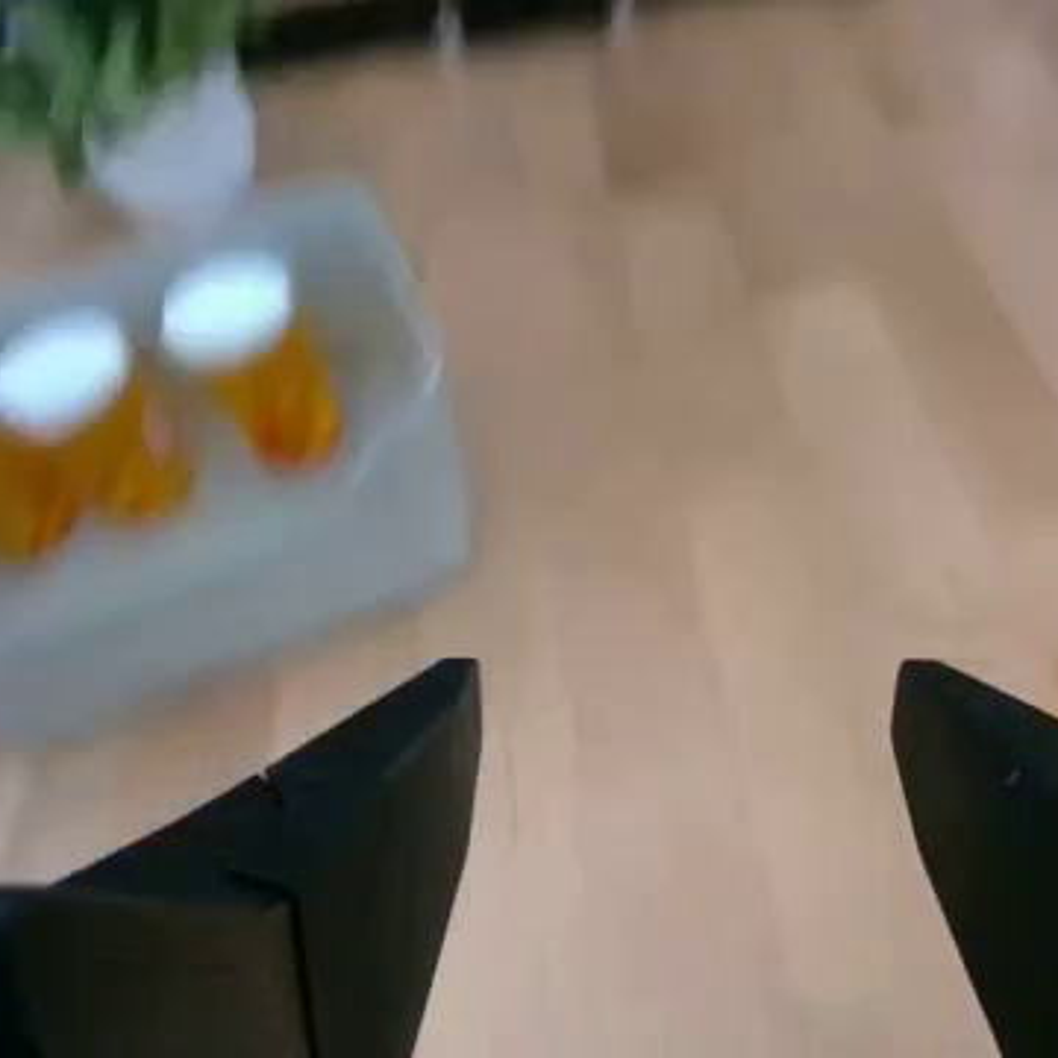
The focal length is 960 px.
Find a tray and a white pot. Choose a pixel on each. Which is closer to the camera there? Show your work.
Tray: pixel (39, 650), depth ≈ 26.6 cm
White pot: pixel (168, 171), depth ≈ 45.6 cm
Comparison: 26.6 < 45.6
Answer: tray
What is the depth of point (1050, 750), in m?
0.079
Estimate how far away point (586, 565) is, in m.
0.317
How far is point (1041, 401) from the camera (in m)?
0.337
